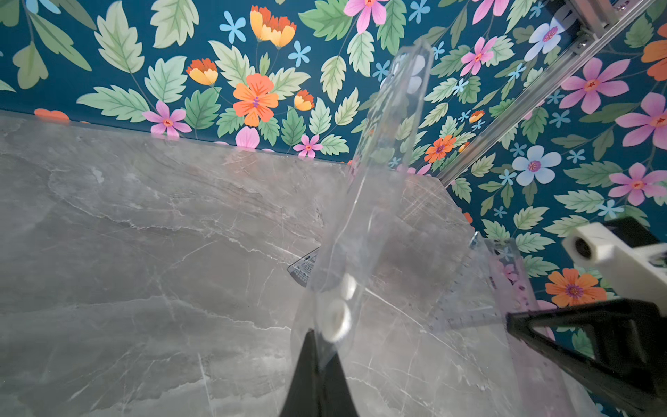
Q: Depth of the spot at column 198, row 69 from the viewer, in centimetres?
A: 32.6 cm
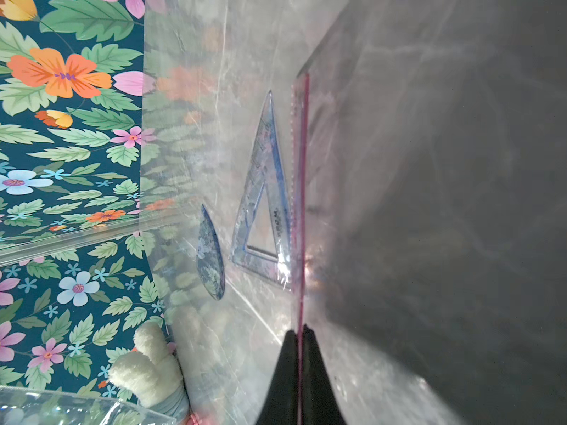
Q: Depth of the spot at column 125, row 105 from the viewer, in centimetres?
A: 34.3 cm
